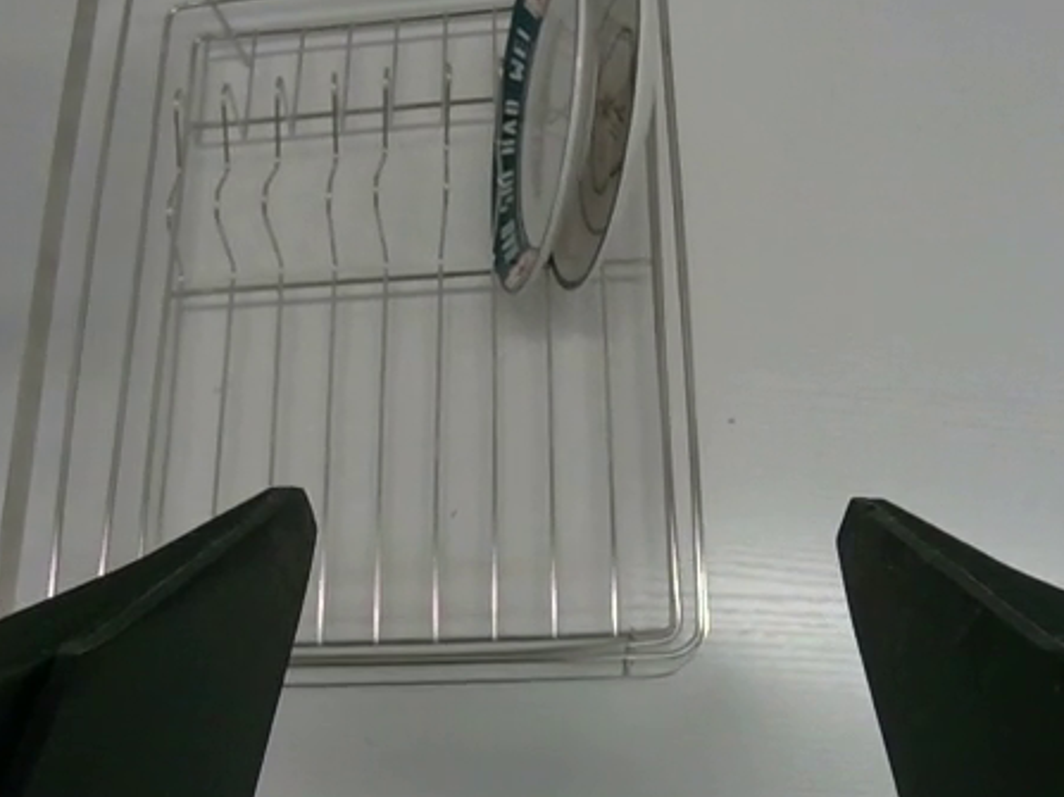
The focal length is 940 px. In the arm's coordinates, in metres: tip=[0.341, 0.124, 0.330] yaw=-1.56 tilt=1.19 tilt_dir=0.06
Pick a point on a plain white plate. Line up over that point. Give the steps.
Plain white plate: pixel (610, 74)
Spot straight below the gripper: (670, 641)
Gap right in the image ≈ -0.009 m
Gap up in the image ≈ 0.225 m
Image right, in the arm's axes = (cos(yaw), sin(yaw)) = (cos(-1.56), sin(-1.56)) = (0.011, -1.000)
Image up, in the arm's axes = (-sin(yaw), cos(yaw)) = (1.000, 0.011)
Move = gap right × image right + gap up × image up = -0.009 × (0.011, -1.000) + 0.225 × (1.000, 0.011) = (0.225, 0.011) m
Goal = tip + move = (0.341, 0.124) + (0.225, 0.011) = (0.566, 0.135) m
Length of the move = √(0.225² + 0.011²) = 0.225 m
Lined up before moving (within 0.02 m)? 0.225 ≥ 0.02, so no
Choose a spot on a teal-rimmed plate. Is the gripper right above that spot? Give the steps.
Teal-rimmed plate: pixel (522, 110)
Spot straight below the gripper: (670, 641)
Gap right in the image ≈ -0.066 m
Gap up in the image ≈ 0.277 m
Image right, in the arm's axes = (cos(yaw), sin(yaw)) = (cos(-1.56), sin(-1.56)) = (0.011, -1.000)
Image up, in the arm's axes = (-sin(yaw), cos(yaw)) = (1.000, 0.011)
Move = gap right × image right + gap up × image up = -0.066 × (0.011, -1.000) + 0.277 × (1.000, 0.011) = (0.276, 0.069) m
Goal = tip + move = (0.341, 0.124) + (0.276, 0.069) = (0.617, 0.193) m
Length of the move = √(0.276² + 0.069²) = 0.284 m
Lined up (within 0.02 m)? 0.284 ≥ 0.02, so no
